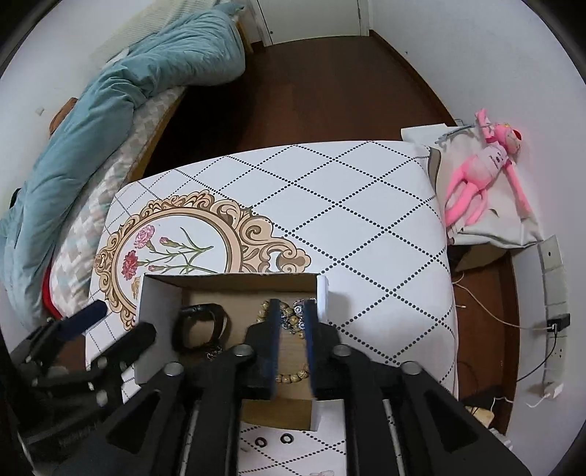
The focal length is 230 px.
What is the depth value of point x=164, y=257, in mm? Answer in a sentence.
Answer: Point x=164, y=257 sits 276 mm from the camera.
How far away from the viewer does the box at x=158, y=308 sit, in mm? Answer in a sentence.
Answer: The box at x=158, y=308 is at a depth of 204 mm.
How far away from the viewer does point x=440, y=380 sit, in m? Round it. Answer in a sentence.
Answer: The z-distance from the camera to point x=440, y=380 is 0.16 m.
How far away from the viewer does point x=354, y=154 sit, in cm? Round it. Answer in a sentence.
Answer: Looking through the camera, point x=354, y=154 is about 27 cm away.
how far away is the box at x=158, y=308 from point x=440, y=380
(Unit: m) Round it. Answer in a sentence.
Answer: The estimated distance from the box at x=158, y=308 to point x=440, y=380 is 0.30 m.
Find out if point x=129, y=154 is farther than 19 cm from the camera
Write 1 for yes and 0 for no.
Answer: 1
